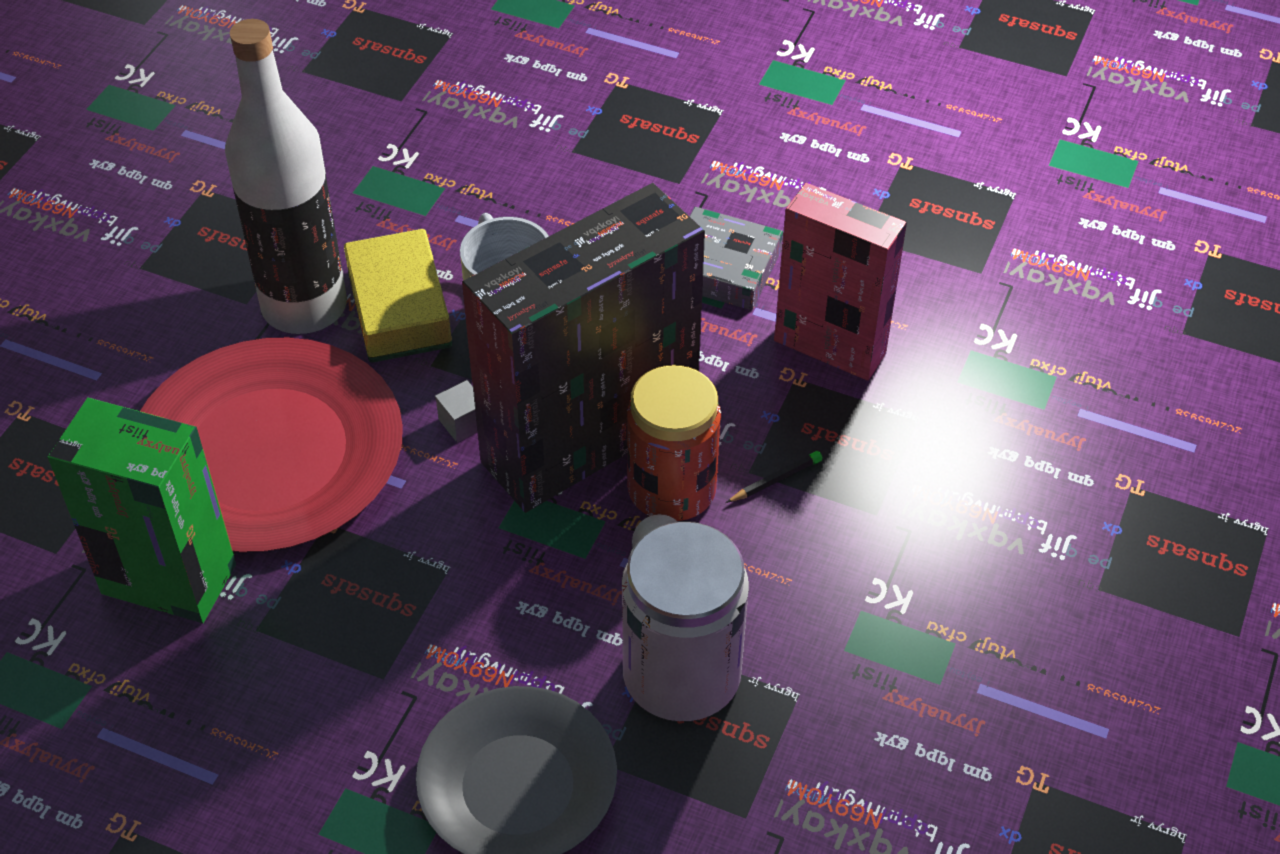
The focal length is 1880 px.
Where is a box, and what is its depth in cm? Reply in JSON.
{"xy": [144, 508], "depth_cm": 133.8}
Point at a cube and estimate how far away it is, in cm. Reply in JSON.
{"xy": [457, 411], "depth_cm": 153.9}
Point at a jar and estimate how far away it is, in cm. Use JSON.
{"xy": [683, 621], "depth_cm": 128.7}
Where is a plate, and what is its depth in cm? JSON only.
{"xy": [286, 435], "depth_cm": 155.7}
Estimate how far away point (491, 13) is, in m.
1.910
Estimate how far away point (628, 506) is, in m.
1.516
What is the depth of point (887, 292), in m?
1.533
